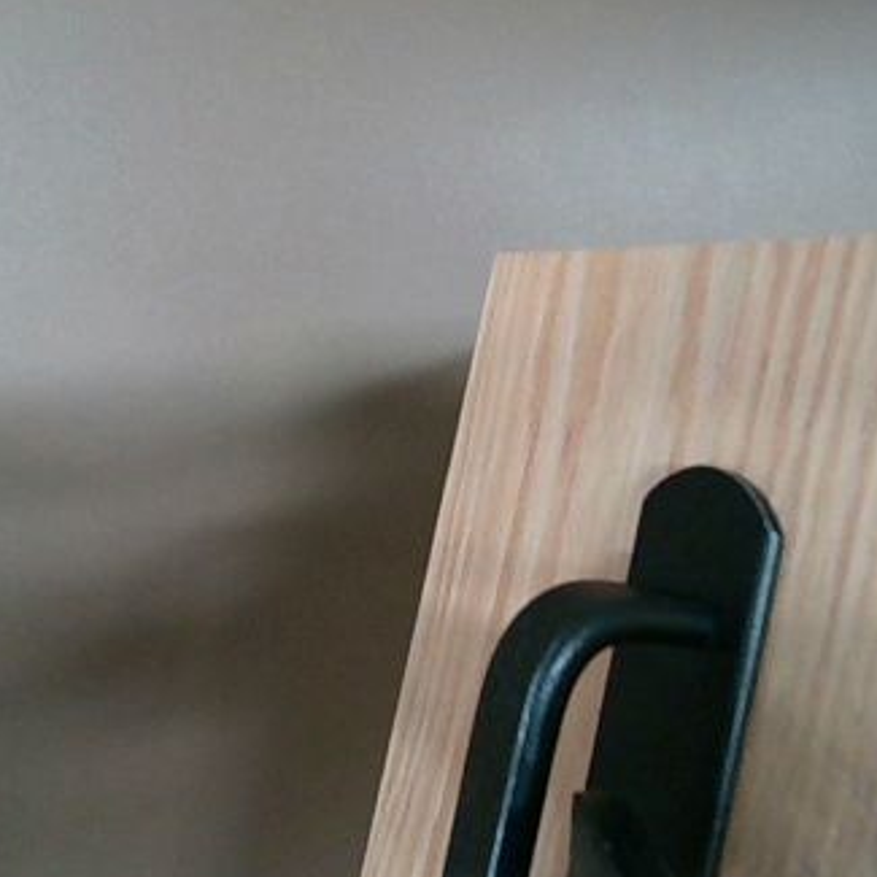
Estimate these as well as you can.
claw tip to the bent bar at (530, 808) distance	0.043 m.
